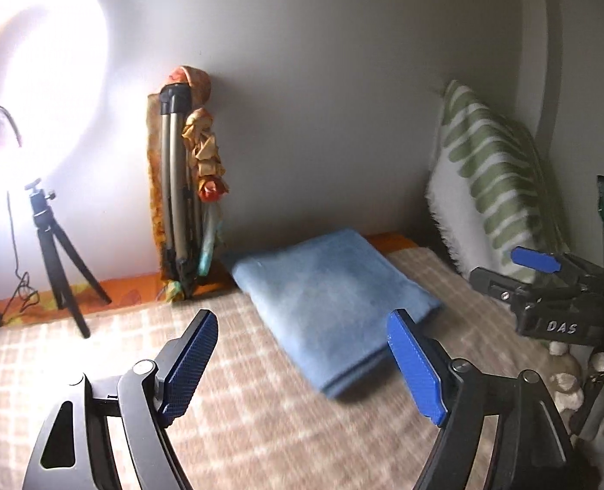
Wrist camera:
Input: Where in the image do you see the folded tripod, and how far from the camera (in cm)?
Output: [177, 179], 26 cm
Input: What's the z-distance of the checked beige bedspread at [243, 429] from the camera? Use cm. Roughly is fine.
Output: Roughly 19 cm from the viewpoint.
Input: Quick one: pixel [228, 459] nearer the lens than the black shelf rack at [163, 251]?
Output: The camera can't see the black shelf rack from here.
